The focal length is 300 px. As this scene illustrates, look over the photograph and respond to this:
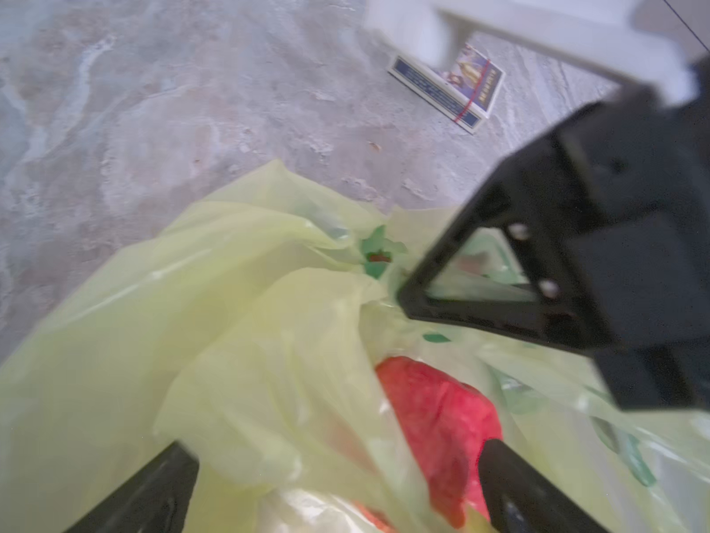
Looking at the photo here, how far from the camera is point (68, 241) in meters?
0.14

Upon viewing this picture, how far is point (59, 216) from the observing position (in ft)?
0.45

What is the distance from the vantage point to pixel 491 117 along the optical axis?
262mm

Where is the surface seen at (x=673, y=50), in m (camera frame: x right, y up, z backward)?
(0.067, 0.043, -0.068)

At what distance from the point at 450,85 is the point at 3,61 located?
281mm

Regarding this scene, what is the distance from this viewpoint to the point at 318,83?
211 mm

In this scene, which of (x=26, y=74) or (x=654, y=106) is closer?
(x=654, y=106)

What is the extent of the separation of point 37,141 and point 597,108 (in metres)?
0.23

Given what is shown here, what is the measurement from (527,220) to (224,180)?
0.15 metres

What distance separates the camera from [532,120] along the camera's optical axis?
0.916ft

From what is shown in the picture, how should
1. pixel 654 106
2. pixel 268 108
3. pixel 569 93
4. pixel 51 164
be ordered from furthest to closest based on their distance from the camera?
pixel 569 93, pixel 268 108, pixel 51 164, pixel 654 106

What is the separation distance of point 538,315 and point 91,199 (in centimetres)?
20.5

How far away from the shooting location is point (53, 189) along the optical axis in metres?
0.14

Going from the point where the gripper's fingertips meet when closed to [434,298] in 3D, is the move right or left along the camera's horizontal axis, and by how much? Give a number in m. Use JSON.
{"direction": "right", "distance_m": 0.043}

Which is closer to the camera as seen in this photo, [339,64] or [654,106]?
[654,106]

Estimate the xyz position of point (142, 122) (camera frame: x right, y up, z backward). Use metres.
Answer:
(-0.119, 0.075, -0.163)

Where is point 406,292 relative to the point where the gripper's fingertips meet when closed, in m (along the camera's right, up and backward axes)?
(0.030, 0.041, -0.058)

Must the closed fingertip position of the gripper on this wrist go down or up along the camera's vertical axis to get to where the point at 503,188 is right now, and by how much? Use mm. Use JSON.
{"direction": "up", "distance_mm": 75}

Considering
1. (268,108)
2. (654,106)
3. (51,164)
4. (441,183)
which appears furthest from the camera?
(441,183)

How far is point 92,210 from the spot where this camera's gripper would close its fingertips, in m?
0.16

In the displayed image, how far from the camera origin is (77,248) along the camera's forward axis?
0.14m

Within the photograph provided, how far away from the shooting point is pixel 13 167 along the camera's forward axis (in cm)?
13.7

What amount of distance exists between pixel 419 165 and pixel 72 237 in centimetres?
20.7

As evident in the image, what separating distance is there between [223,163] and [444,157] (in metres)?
0.16

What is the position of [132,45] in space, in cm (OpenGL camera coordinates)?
(-13.2, 12.2, -17.4)

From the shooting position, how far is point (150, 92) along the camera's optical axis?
170 mm
